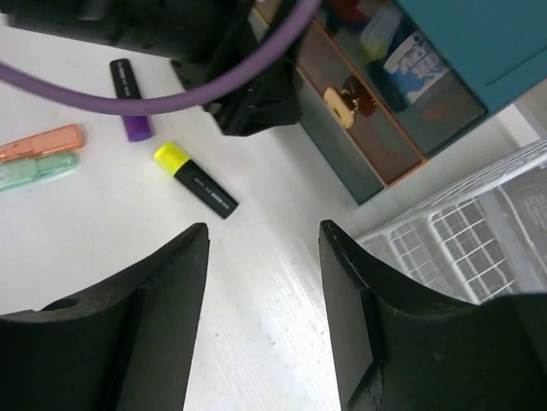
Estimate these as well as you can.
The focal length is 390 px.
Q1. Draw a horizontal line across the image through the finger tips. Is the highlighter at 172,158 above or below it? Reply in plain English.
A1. The highlighter at 172,158 appears above the finger tips in the image.

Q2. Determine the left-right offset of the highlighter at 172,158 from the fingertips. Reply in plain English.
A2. Approximately 10.6 cm left.

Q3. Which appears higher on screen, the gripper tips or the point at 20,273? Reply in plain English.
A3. In the image, the gripper tips appear higher than the point at 20,273.

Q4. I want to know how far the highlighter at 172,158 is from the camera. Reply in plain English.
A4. Close to 41.2 cm.

